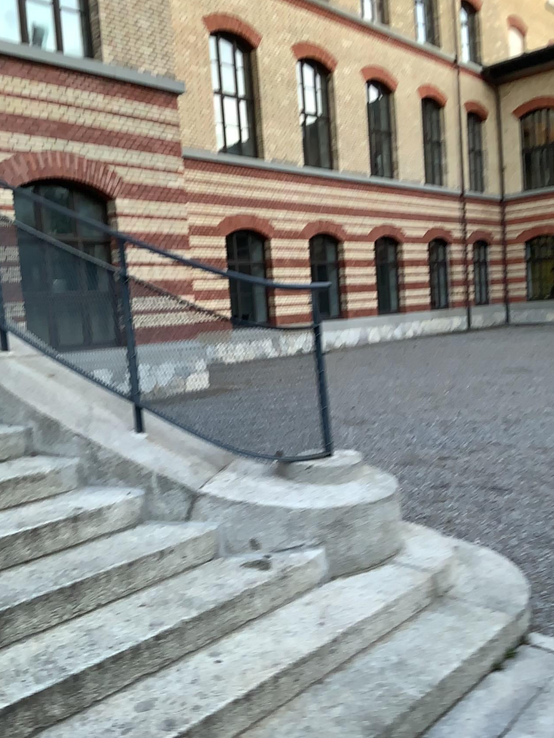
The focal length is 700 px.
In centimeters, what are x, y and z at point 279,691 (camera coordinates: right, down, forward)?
(1, 111, 240)

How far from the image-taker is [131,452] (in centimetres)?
323

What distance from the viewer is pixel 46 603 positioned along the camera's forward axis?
246 cm

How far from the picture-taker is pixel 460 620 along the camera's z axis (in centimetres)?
291

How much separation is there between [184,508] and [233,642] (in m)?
0.74

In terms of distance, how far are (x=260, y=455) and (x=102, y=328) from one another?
1.05 m

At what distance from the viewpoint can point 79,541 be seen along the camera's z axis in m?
2.80

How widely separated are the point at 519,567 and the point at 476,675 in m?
1.32

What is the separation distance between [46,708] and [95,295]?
2079mm

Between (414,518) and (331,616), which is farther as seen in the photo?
(414,518)

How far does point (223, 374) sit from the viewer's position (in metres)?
3.39

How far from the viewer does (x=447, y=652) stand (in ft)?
8.69

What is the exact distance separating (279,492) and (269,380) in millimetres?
557

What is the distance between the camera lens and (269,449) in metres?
3.40

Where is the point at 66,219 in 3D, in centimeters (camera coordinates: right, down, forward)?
(-111, -79, 365)

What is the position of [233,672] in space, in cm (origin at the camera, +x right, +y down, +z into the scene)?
(-14, 101, 233)

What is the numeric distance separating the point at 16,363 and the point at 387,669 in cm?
240

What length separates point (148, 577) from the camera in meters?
2.74

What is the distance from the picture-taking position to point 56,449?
3325 millimetres
